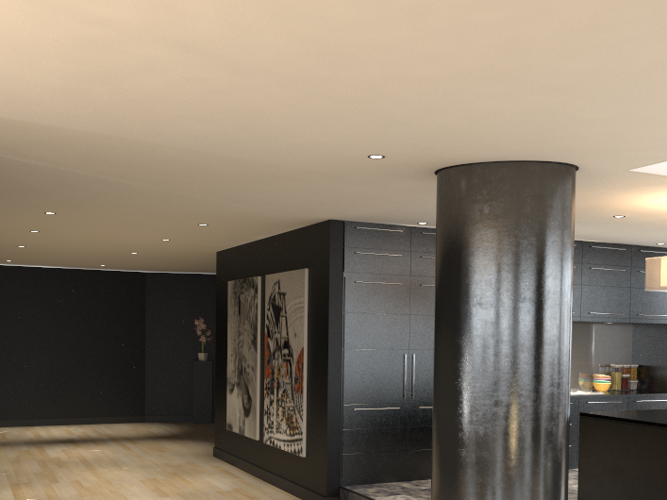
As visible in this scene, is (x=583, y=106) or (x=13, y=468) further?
(x=13, y=468)

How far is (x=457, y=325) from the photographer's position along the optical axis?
5202 mm

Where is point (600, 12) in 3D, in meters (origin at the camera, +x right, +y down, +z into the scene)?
(0.88, -0.78, 2.83)

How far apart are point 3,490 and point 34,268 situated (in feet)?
21.8

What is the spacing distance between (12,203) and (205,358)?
26.5ft

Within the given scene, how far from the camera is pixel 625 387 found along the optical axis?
32.4 feet

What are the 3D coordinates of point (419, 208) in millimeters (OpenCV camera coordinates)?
(730, -342, 7143)

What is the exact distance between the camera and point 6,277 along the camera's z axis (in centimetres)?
1438

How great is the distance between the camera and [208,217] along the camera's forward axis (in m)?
7.98

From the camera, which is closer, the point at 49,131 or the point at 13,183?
the point at 49,131

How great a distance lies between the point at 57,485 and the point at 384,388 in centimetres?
375

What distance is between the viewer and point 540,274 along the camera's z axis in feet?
16.6

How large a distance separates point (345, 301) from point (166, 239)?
2.96 meters

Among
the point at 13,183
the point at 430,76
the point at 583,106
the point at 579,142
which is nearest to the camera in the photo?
the point at 430,76

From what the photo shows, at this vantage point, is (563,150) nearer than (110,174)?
Yes

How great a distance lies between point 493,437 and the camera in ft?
16.4

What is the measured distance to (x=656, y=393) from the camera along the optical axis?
937 cm

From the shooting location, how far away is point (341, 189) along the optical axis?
20.6 feet

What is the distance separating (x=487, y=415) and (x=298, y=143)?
1981 millimetres

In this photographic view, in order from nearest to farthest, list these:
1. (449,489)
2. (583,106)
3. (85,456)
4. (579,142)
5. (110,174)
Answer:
1. (583,106)
2. (579,142)
3. (449,489)
4. (110,174)
5. (85,456)

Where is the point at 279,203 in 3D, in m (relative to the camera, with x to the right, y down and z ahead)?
(-0.44, -0.38, 7.02)

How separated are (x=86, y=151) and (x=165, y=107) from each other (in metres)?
1.25

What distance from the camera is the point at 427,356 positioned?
816cm
